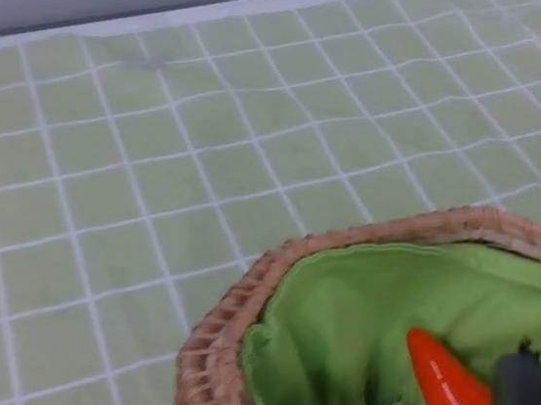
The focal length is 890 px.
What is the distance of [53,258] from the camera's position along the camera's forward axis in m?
0.501

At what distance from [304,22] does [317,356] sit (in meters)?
0.447

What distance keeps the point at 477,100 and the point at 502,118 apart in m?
0.026

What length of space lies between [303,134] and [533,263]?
29.8 centimetres

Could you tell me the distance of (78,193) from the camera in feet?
1.789

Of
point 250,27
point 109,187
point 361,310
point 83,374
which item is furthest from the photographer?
point 250,27

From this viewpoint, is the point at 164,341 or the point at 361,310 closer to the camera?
the point at 361,310

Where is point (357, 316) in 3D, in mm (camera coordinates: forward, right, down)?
(312, 31, 40)

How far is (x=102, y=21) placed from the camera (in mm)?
709

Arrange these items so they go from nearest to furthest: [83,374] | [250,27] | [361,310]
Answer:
[361,310] → [83,374] → [250,27]

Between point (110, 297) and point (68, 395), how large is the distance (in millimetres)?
65

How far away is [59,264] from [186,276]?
70 mm

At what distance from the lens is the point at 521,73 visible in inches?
26.09

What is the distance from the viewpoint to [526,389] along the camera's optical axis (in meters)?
0.103

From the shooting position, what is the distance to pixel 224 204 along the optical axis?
1.768ft

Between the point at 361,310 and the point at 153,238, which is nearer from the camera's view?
the point at 361,310

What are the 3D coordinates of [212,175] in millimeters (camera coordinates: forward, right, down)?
(560, -36, -17)

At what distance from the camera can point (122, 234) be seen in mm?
518

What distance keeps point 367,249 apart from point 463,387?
0.068 m

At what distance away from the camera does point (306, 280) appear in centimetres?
29.7

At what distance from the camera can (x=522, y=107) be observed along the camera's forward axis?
62.7 centimetres

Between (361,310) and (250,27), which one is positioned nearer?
(361,310)

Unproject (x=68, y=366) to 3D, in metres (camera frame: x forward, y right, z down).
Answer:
(0.443, -0.099, 0.080)
